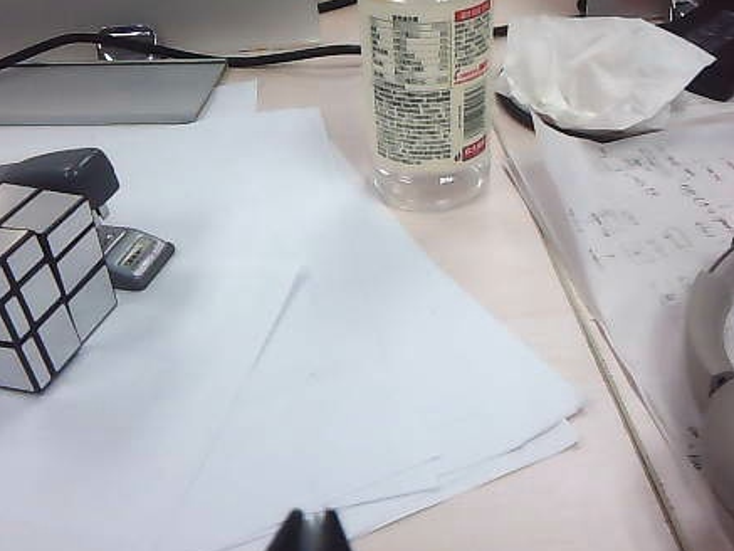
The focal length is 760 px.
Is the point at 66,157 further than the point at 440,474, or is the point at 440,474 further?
the point at 66,157

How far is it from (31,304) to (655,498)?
0.23 metres

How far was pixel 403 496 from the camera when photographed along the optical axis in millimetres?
256

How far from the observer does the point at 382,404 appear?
288 mm

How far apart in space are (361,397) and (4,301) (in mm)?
132

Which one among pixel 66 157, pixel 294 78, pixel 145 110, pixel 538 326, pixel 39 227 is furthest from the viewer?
pixel 294 78

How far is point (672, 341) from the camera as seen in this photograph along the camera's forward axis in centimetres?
30.3

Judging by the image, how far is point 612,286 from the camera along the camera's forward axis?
330 mm

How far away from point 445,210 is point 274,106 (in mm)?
167

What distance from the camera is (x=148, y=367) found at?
0.31 m

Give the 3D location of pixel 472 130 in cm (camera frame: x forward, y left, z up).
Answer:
(36.7, -5.2, 7.1)

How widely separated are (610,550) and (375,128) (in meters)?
0.22

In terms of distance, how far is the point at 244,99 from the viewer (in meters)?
0.51

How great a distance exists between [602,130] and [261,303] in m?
0.21

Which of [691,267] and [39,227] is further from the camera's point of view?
[691,267]

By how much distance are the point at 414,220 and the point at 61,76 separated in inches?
12.15

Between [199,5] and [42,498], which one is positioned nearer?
[42,498]

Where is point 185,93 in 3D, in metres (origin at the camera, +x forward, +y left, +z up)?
(0.507, 0.121, 0.122)

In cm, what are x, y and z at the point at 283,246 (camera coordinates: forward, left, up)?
(37.1, 4.1, 1.4)

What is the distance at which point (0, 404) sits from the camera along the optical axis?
300mm

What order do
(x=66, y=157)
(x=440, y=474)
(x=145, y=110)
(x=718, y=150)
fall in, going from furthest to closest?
(x=145, y=110) → (x=718, y=150) → (x=66, y=157) → (x=440, y=474)

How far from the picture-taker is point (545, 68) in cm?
45.2

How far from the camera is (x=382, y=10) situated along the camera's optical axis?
0.33 metres
